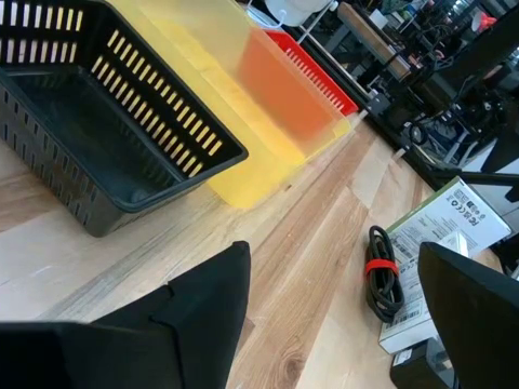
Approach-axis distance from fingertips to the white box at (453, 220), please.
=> It's 25.0cm.
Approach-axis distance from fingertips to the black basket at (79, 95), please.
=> It's 17.1cm.
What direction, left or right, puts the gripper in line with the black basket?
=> Should be left.
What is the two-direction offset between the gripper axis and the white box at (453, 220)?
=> It's 14.7cm right and 9.6cm down in the gripper's frame.
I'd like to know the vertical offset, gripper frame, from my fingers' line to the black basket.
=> Approximately 3.9cm up.
